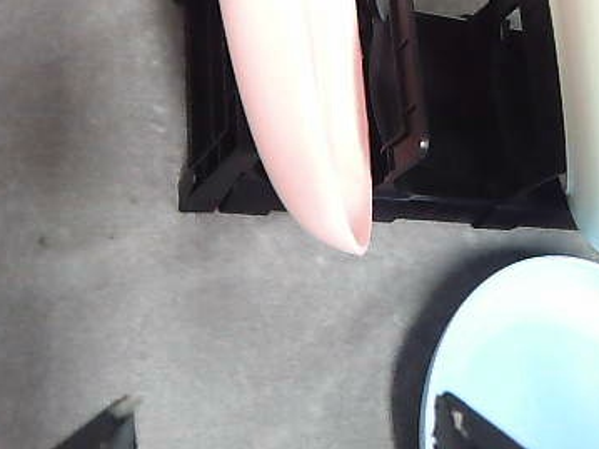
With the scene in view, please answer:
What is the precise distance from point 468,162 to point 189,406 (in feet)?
0.65

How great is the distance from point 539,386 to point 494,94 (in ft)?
0.51

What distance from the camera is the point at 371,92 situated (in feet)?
1.23

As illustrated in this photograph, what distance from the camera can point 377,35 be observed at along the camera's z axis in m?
0.38

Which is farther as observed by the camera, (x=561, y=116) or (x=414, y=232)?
(x=414, y=232)

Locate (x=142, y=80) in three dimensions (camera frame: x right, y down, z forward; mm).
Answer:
(-73, -67, 354)

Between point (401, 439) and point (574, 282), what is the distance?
125 millimetres

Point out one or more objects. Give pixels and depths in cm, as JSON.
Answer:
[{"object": "black rack", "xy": [458, 121], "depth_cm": 41.7}]

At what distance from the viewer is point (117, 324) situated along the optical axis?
0.32 meters

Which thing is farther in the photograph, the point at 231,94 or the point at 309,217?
the point at 231,94

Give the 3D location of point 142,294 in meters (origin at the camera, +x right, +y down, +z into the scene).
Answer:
(-0.068, 0.030, 0.325)

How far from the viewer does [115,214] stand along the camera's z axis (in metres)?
0.33

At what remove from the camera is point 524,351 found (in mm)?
391

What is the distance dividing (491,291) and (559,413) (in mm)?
76

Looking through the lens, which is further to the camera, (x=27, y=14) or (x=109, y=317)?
(x=27, y=14)

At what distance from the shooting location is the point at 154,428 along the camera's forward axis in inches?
12.25

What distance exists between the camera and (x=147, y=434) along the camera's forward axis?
0.31 meters

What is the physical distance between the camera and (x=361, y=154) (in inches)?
12.69
